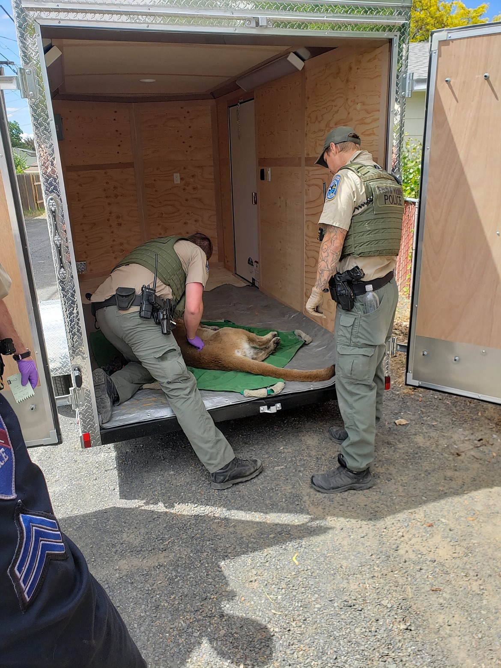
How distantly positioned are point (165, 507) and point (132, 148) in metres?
6.10

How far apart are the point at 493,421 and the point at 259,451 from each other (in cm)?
210

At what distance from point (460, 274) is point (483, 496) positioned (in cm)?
157

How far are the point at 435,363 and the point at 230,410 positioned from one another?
1651 millimetres

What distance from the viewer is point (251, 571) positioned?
2.90 meters

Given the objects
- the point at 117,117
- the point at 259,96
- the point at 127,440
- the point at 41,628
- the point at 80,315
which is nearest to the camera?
the point at 41,628

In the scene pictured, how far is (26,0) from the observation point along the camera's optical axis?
2701 millimetres

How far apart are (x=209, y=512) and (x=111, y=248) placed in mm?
5547

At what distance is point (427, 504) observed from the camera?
11.1ft

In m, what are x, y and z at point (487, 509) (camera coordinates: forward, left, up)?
(3.32, -1.55, -1.15)

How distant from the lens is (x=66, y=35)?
2990 mm

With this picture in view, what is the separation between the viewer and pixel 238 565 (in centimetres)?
295

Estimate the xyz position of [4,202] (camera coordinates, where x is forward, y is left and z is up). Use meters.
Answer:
(2.88, 1.39, 0.74)

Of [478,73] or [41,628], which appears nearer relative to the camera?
[41,628]

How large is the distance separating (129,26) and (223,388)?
8.44 ft

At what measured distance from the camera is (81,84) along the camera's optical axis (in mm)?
6137

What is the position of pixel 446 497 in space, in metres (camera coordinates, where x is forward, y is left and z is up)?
(3.45, -1.33, -1.11)

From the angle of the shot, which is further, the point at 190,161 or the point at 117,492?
the point at 190,161

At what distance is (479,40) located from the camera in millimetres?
3270

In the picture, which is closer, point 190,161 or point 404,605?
point 404,605

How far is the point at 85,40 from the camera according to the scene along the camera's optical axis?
3.91 m

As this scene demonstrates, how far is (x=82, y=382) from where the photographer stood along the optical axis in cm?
340

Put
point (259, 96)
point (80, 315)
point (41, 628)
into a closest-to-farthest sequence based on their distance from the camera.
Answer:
point (41, 628) < point (80, 315) < point (259, 96)
